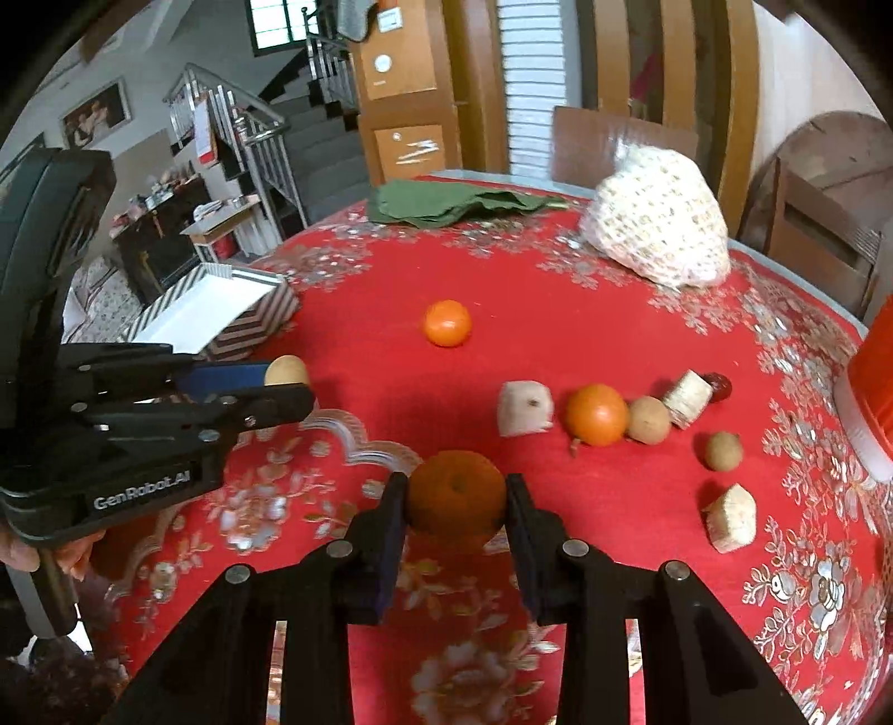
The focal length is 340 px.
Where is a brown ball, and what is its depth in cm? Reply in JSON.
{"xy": [649, 426], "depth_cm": 15.9}
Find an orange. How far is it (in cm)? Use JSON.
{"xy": [447, 320], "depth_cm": 22.0}
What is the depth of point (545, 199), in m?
0.379
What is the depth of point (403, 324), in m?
0.259
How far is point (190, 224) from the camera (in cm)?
215.3
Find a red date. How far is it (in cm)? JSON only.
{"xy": [720, 383], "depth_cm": 17.1}
